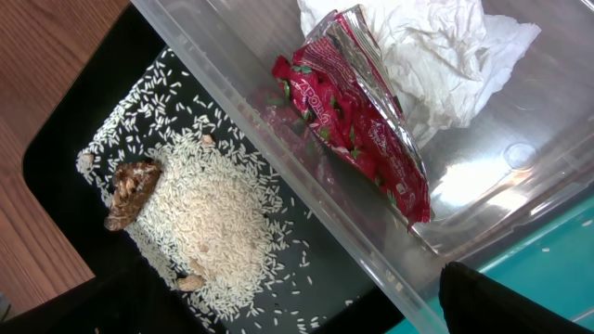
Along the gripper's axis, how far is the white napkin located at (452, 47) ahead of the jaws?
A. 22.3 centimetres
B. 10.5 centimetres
B

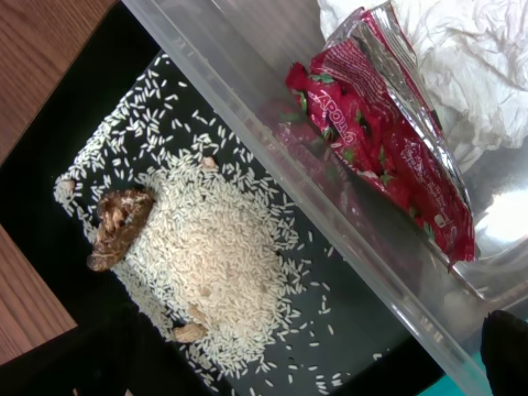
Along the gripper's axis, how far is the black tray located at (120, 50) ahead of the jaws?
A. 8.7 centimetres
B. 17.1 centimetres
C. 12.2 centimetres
B

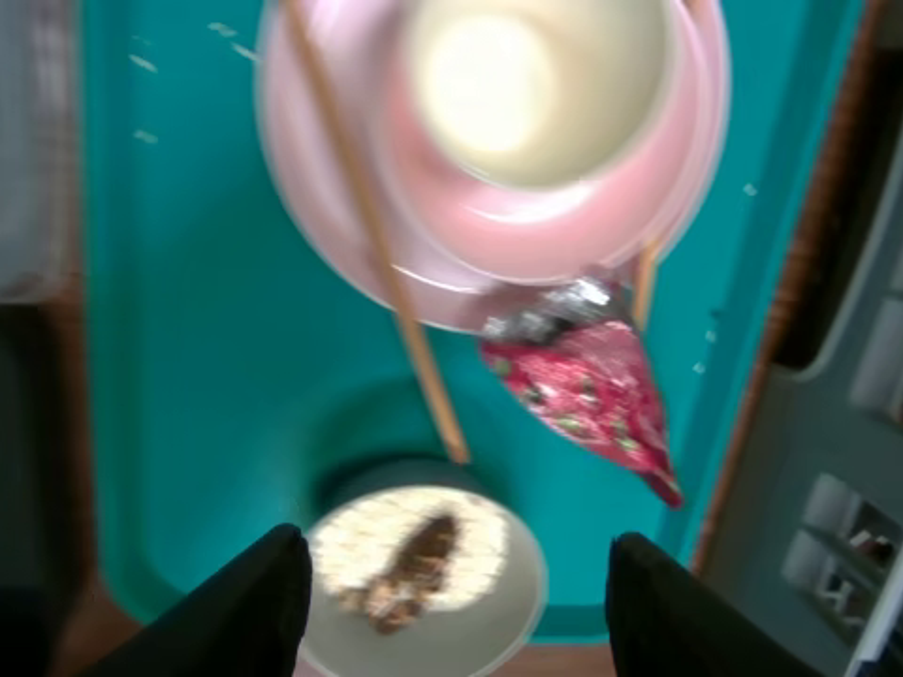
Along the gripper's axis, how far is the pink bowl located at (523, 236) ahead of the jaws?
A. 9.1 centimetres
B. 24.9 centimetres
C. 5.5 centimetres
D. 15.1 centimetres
D

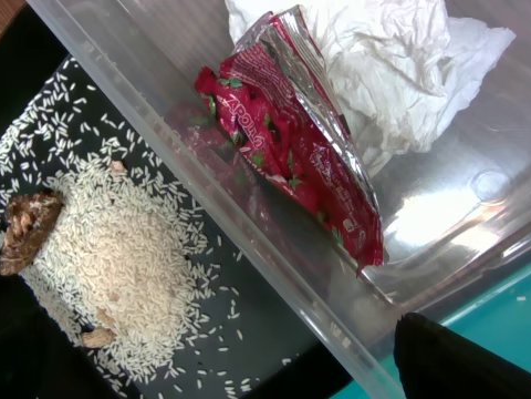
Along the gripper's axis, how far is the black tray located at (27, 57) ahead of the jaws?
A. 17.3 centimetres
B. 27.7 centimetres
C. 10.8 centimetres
A

